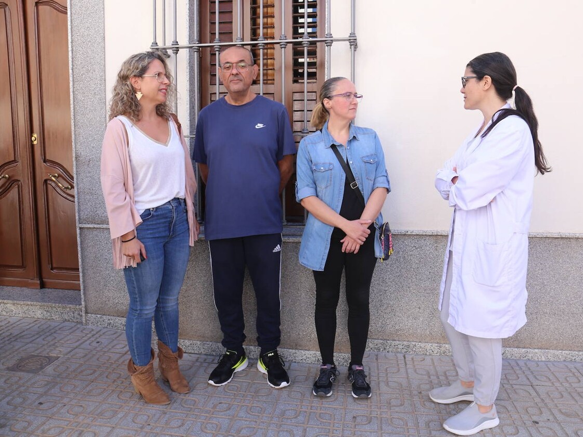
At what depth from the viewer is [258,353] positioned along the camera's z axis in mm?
3679

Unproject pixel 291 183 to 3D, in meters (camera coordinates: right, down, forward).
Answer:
(0.00, -0.29, 3.87)

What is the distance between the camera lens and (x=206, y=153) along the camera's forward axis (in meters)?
3.25

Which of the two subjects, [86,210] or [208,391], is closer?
[208,391]

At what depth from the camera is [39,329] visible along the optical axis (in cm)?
422

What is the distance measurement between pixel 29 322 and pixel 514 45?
4.69 m

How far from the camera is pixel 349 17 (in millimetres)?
3489

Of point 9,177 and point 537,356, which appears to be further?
point 9,177

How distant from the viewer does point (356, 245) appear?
291 cm

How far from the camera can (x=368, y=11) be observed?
3447 mm

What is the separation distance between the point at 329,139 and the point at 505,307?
141cm

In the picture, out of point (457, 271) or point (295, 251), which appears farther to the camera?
point (295, 251)

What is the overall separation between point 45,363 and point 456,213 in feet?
10.2

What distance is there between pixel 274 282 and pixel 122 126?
4.58 ft

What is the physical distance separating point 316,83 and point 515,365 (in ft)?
8.49

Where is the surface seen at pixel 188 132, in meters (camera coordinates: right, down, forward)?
(-0.84, -0.69, 3.81)

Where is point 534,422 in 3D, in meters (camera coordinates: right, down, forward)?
(1.39, 1.17, 2.71)

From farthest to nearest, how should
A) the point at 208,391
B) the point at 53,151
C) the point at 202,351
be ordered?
1. the point at 53,151
2. the point at 202,351
3. the point at 208,391

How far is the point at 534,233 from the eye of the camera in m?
3.43

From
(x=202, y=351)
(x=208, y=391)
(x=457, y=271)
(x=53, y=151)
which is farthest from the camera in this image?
(x=53, y=151)

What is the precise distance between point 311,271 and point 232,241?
731 mm

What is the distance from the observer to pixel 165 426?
2.70 m

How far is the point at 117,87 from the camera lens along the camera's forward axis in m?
2.84
